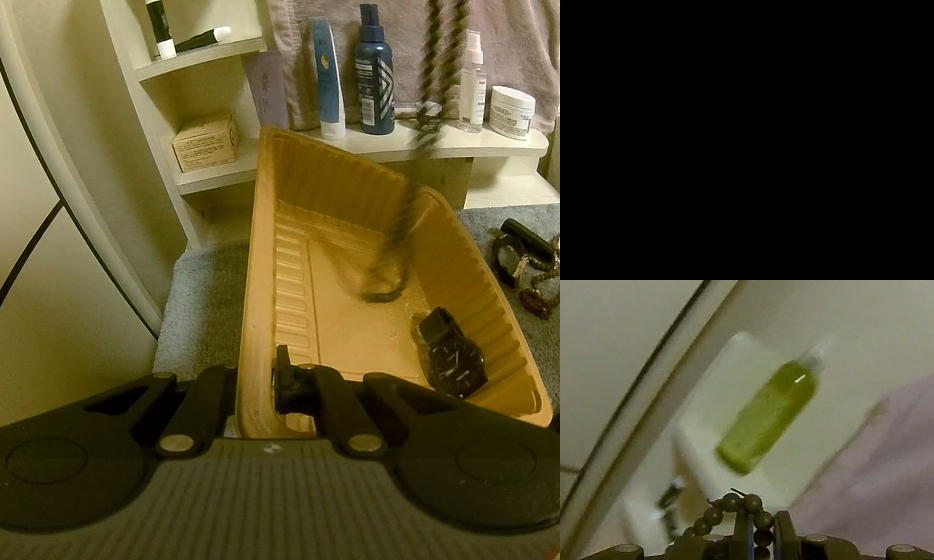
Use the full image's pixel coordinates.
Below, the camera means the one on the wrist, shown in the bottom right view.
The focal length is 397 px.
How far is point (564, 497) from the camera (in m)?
0.666
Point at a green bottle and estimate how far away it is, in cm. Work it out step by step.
Pixel: (771, 420)
Edges: (726, 465), (816, 356)
Size in the image = √((816 - 726)² + (465 - 356)²) = 141 px
True size ≈ 15.5 cm
Depth = focal length · true size / size in the image = 397 · 15.5 / 141 = 43.6 cm
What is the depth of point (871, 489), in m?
0.367
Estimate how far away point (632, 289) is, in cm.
51.1
